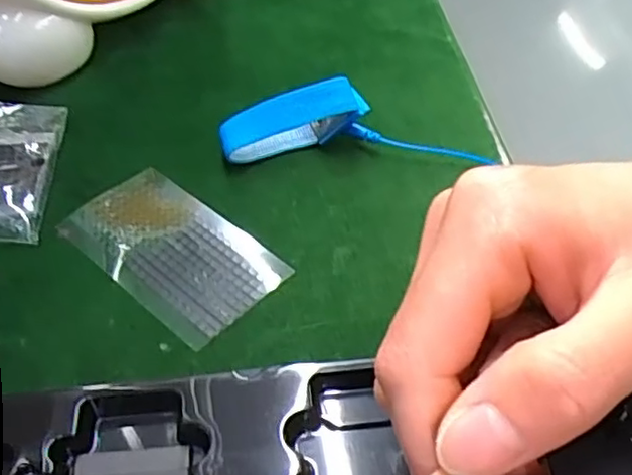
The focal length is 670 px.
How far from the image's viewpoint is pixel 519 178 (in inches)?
5.99

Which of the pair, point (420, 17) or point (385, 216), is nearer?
point (385, 216)

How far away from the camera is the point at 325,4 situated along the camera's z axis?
18.13 inches

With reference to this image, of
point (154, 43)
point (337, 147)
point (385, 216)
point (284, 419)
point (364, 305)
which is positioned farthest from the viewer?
point (154, 43)

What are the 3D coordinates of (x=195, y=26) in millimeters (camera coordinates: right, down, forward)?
(-80, -141, 445)

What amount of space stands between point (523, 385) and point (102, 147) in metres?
0.295

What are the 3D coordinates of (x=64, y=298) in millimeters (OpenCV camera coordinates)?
(-114, 28, 303)

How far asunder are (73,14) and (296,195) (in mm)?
177

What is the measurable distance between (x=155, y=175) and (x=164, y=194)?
0.016 m

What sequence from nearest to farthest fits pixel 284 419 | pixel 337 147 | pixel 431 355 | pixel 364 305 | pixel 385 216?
pixel 431 355, pixel 284 419, pixel 364 305, pixel 385 216, pixel 337 147

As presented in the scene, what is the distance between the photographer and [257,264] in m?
0.311

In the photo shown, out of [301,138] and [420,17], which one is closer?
[301,138]

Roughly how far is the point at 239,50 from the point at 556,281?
1.039 feet

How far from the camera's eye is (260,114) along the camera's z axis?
34.2 centimetres

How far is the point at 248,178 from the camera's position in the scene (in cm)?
35.2

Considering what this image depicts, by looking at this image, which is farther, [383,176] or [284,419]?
[383,176]

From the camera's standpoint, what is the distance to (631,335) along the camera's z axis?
0.447 feet

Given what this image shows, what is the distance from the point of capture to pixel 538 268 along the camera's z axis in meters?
0.152

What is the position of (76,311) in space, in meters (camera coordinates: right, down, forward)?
(-0.107, 0.033, 0.298)

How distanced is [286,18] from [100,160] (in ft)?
0.561

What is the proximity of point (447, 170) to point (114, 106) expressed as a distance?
0.649 ft

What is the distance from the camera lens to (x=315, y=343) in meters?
0.283

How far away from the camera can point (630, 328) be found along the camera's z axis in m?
0.137
